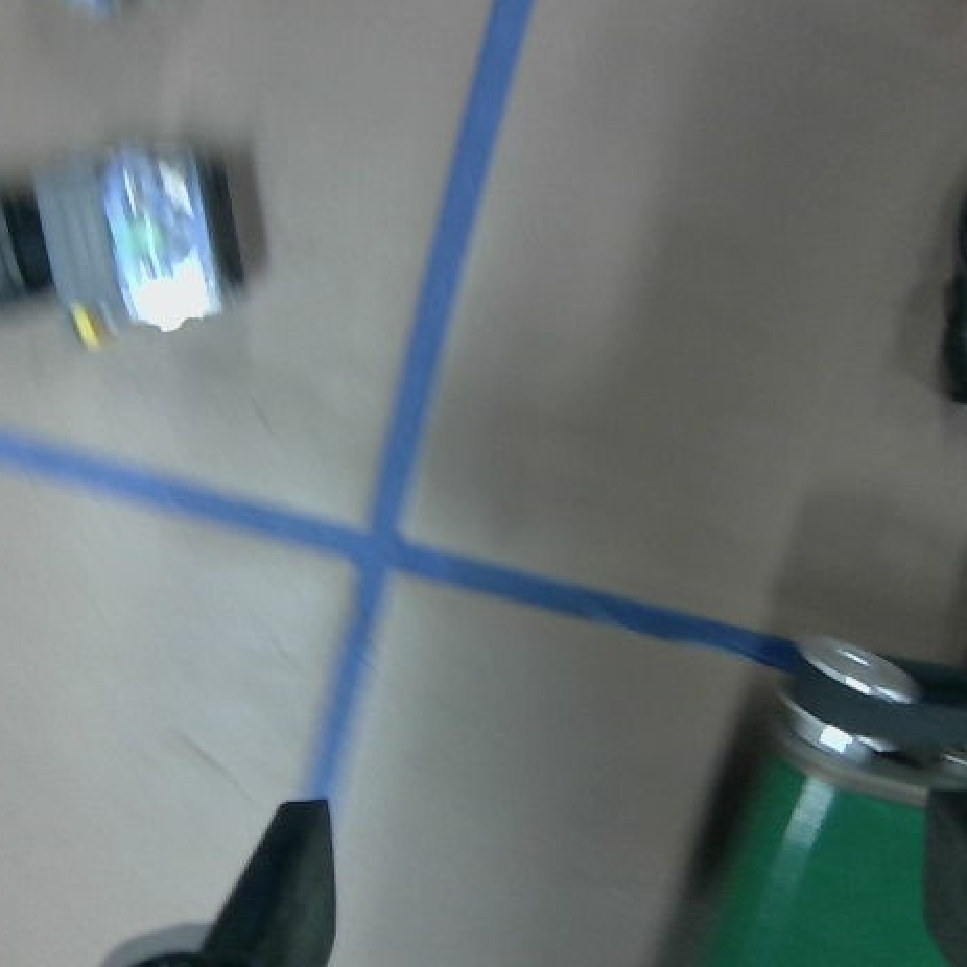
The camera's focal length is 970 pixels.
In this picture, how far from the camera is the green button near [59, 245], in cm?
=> Looks like 23.1 cm.
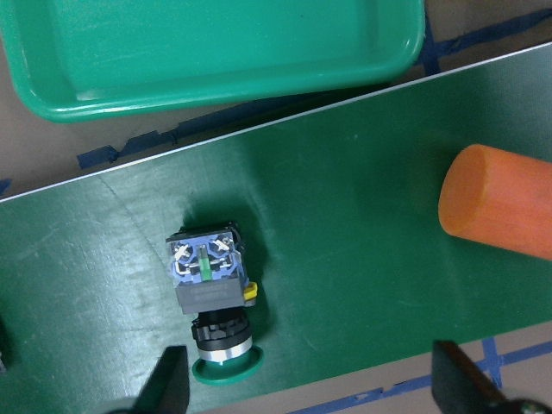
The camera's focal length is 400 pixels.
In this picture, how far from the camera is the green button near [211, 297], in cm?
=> Looks like 20.1 cm.
